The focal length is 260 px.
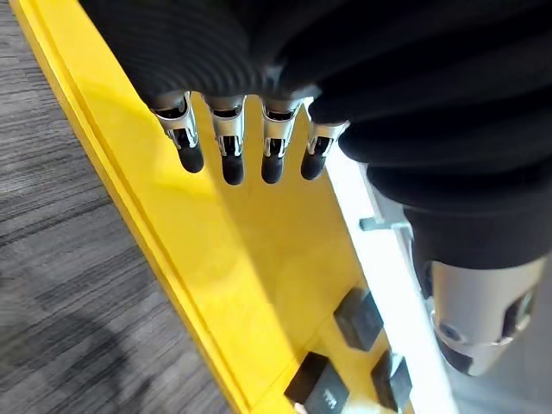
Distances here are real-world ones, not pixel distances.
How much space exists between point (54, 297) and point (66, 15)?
0.43 metres

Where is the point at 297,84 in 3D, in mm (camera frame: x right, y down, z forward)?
(4, -35, 69)

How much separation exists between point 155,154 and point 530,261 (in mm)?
410

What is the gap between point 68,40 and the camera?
1.046 ft

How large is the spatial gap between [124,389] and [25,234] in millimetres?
339

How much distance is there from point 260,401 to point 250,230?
29.8 centimetres

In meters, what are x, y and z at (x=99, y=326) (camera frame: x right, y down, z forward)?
(-0.345, 0.208, 0.491)

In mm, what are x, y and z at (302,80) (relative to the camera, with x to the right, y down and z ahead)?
(5, -35, 67)

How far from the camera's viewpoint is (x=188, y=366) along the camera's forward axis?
0.59m

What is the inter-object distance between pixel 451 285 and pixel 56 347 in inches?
23.69

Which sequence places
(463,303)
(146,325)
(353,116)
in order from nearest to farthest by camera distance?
(353,116)
(463,303)
(146,325)

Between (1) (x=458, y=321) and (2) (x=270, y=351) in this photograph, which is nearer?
(1) (x=458, y=321)

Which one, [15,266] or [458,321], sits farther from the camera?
[15,266]

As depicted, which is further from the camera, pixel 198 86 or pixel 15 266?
pixel 15 266

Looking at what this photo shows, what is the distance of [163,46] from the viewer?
0.201ft

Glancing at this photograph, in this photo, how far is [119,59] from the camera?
6.9cm

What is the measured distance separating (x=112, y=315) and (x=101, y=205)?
21.3cm

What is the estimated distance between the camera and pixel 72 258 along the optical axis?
1.547 ft

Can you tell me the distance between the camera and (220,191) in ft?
1.45

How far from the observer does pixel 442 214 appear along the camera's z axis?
7.9 centimetres

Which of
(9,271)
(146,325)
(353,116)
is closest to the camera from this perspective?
(353,116)

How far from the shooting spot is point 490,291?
0.14 metres

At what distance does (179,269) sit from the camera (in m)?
0.39
